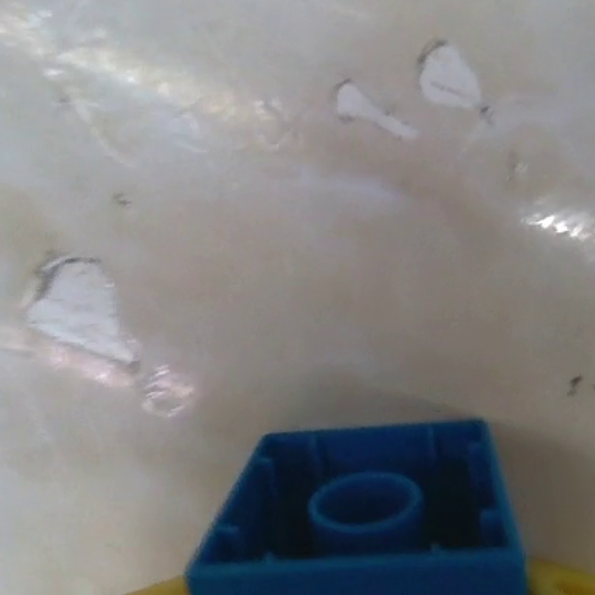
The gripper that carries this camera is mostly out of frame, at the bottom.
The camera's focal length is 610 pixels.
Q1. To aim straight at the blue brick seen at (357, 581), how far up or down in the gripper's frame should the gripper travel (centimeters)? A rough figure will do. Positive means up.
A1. 3

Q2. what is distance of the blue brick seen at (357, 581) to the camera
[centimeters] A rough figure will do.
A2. 6

